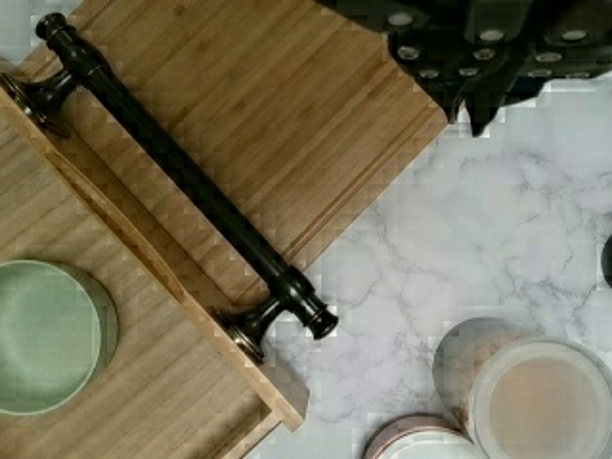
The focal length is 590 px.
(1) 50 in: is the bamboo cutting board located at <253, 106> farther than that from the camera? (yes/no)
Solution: no
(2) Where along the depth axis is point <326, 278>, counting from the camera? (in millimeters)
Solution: From where the picture was taken, point <326, 278> is about 527 mm away.
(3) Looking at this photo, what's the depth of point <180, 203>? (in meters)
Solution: Point <180, 203> lies at roughly 0.512 m from the camera.
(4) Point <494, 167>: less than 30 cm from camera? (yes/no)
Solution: no
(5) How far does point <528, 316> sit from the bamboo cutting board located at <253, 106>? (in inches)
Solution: The Euclidean distance from the bamboo cutting board located at <253, 106> to point <528, 316> measures 12.2 in.
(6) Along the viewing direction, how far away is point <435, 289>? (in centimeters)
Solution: In this image, the depth of point <435, 289> is roughly 52.5 cm.
